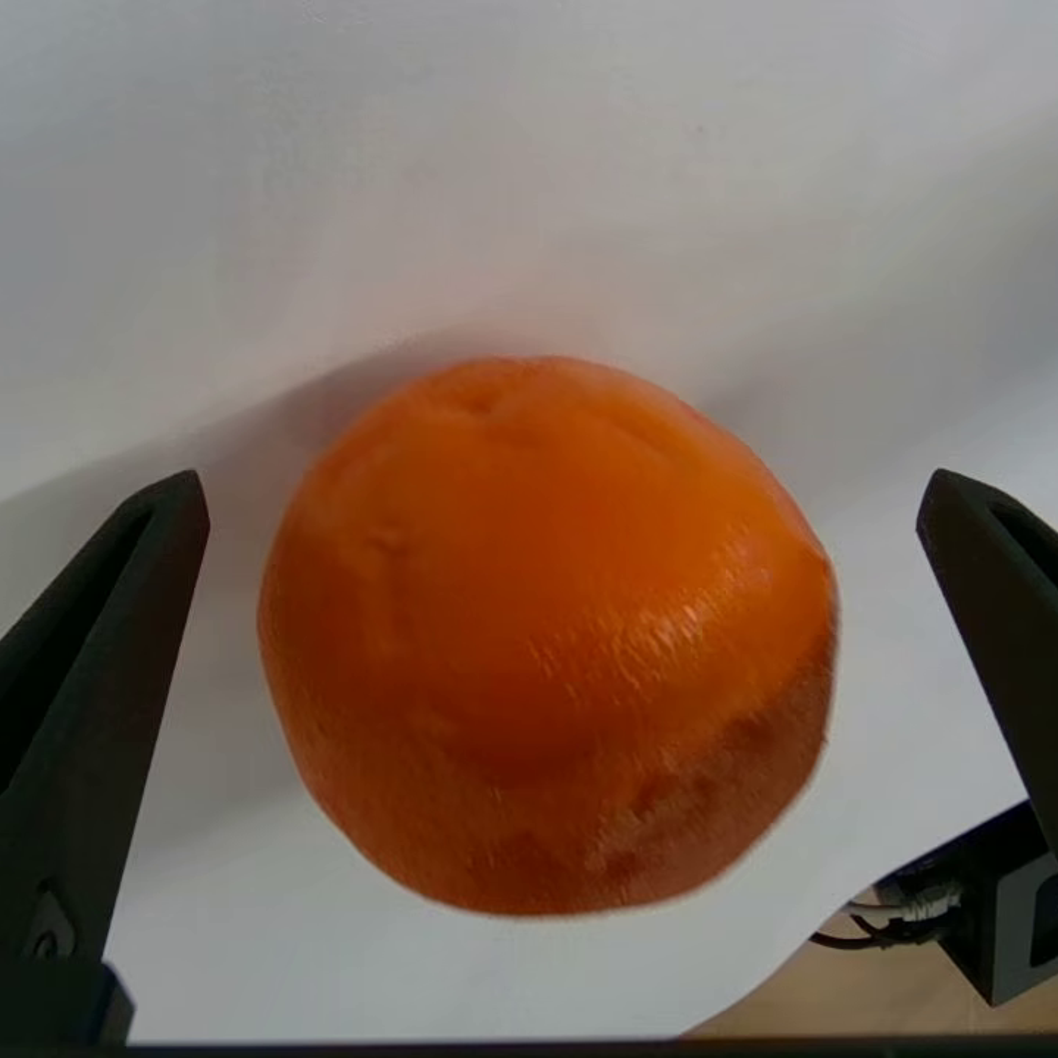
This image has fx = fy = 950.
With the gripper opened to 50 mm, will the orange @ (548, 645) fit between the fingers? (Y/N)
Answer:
N.
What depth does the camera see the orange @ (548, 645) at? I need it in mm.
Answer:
It's about 97 mm away.
